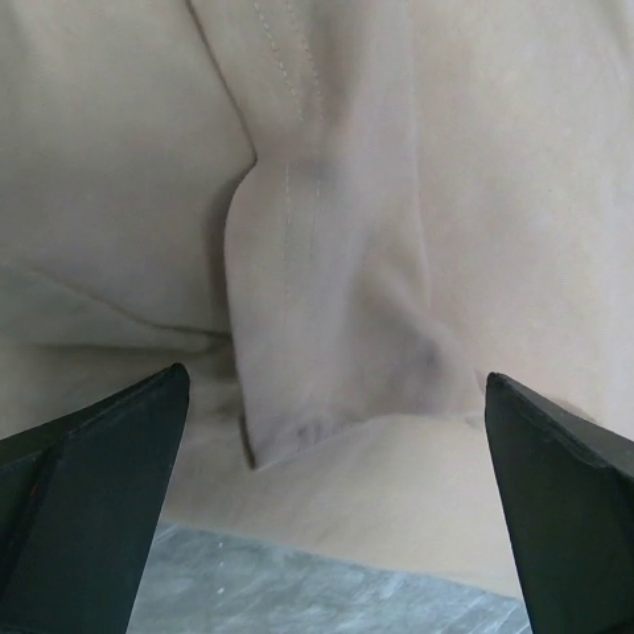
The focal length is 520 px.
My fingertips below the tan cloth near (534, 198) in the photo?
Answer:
Yes
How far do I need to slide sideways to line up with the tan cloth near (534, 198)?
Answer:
Right by 73 mm
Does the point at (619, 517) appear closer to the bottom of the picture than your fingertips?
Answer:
Yes
